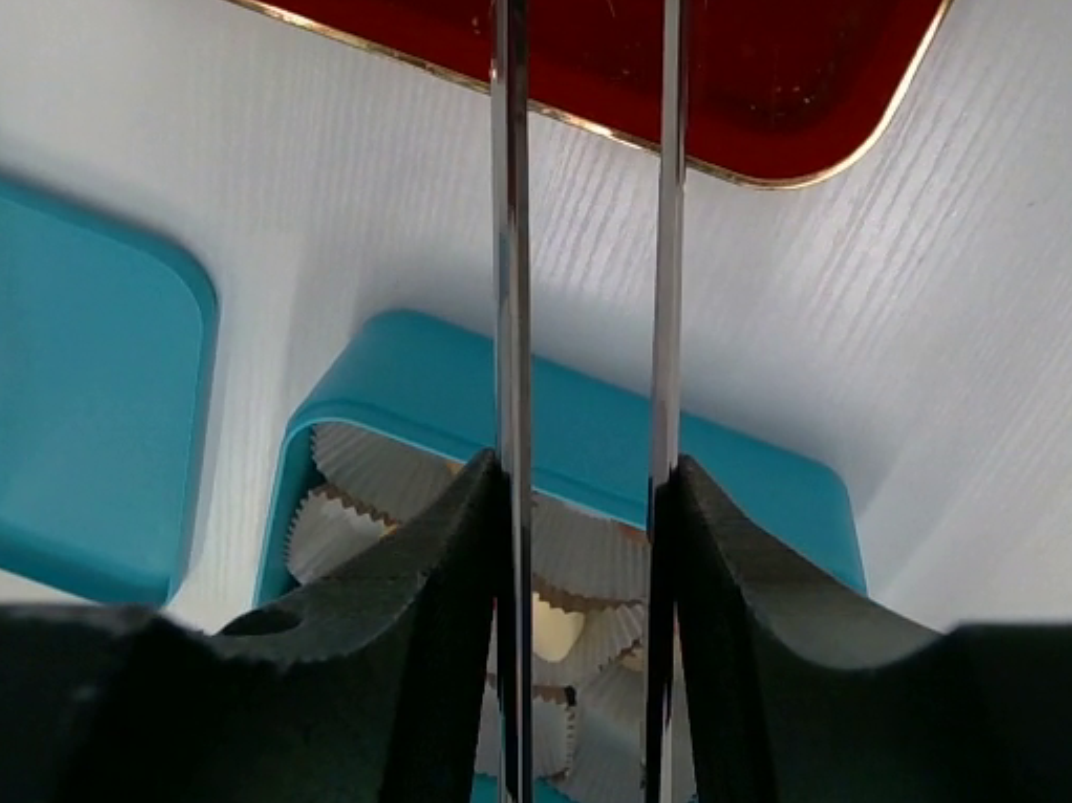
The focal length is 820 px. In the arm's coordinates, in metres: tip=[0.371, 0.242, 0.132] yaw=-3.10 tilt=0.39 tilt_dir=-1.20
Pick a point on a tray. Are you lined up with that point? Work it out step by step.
Tray: at (810, 32)
Spot straight below the gripper: (642, 246)
Gap right in the image ≈ 0.042 m
Gap up in the image ≈ 0.062 m
Image right, in the arm's axes = (cos(yaw), sin(yaw)) = (cos(-3.10), sin(-3.10)) = (-0.999, -0.042)
Image up, in the arm's axes = (-sin(yaw), cos(yaw)) = (0.042, -0.999)
Move = gap right · image right + gap up · image up = 0.042 · (-0.999, -0.042) + 0.062 · (0.042, -0.999) = (-0.039, -0.064) m
Target = tip + move = (0.371, 0.242) + (-0.039, -0.064) = (0.332, 0.178) m
Distance to move = √((-0.039)² + (-0.064)²) = 0.075 m
Lined up (within 0.02 m)? 0.075 ≥ 0.02, so no
